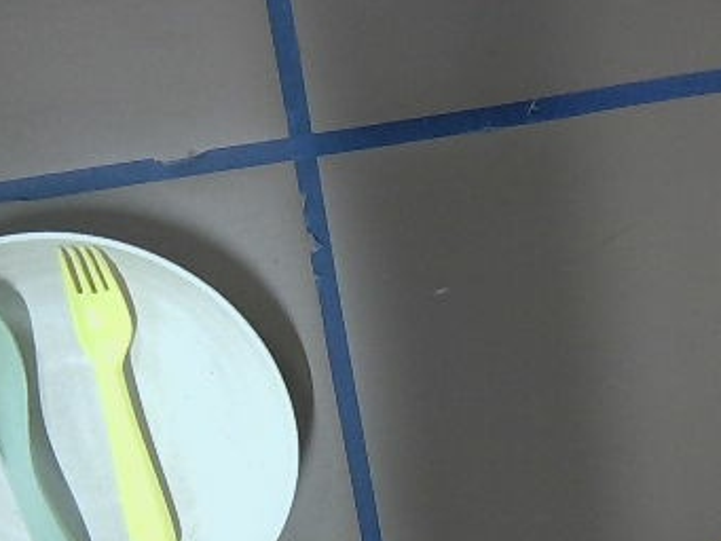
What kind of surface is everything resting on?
It is a plain, flat grey-brown surface marked with strips of tape.
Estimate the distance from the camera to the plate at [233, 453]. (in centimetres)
About 46.1cm
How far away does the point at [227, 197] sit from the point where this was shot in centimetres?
About 43.6cm
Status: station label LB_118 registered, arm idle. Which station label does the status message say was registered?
The registered station label is LB_118.
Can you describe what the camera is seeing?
A pale round dish sits at the lower left, holding a yellow fork and part of a muted green item that is cut off by the edge of the view. Strips of blue tape cross on the grey-brown surface around it. The rest of the surface is mostly bare.
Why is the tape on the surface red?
The tape is blue, not red.
